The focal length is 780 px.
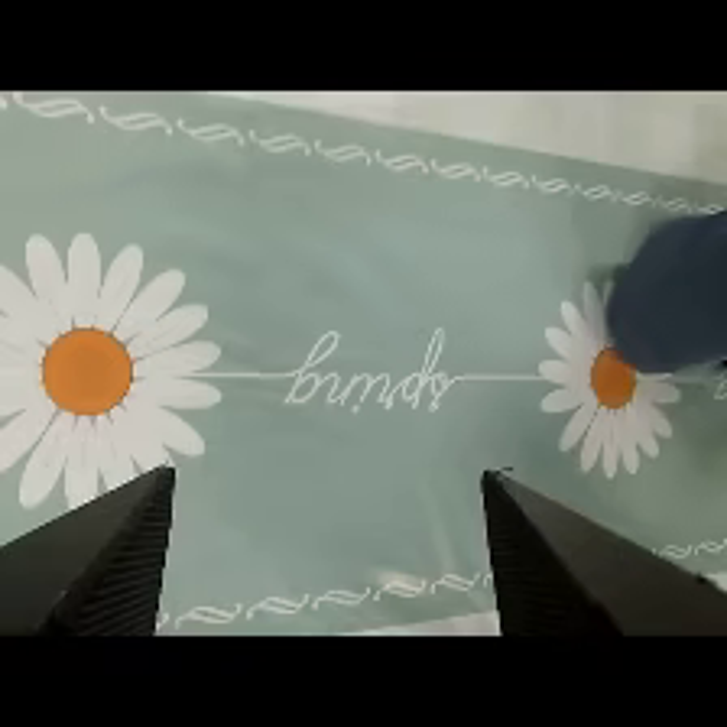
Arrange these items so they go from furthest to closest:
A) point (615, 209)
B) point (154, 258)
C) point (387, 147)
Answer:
point (615, 209) → point (387, 147) → point (154, 258)

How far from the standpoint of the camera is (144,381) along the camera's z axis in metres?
0.351

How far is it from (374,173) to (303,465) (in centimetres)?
15.7

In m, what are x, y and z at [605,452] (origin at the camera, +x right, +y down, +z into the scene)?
(0.165, 0.047, 0.481)

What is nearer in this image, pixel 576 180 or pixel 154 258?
pixel 154 258

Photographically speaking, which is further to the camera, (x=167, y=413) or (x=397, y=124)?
(x=397, y=124)

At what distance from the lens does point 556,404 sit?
0.463m

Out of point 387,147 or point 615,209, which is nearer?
point 387,147

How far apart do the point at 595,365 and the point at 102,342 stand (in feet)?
0.969

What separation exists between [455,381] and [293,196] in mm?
134

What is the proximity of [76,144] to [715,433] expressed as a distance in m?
0.438

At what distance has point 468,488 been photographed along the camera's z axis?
0.434 m

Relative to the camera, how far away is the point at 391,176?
0.413m

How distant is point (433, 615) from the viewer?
42.2 centimetres

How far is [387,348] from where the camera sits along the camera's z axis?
0.410 m

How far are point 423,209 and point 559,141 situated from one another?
0.111 meters

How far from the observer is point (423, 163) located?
42.3 centimetres

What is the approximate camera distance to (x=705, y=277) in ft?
1.337

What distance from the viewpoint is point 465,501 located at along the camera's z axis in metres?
0.433

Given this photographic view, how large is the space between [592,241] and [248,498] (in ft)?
0.875

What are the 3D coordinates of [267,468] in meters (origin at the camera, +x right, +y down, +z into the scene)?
(-0.034, 0.045, 0.378)

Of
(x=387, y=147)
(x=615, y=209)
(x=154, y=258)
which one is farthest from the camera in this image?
(x=615, y=209)

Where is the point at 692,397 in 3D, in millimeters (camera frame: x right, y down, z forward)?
(236, 14, 519)
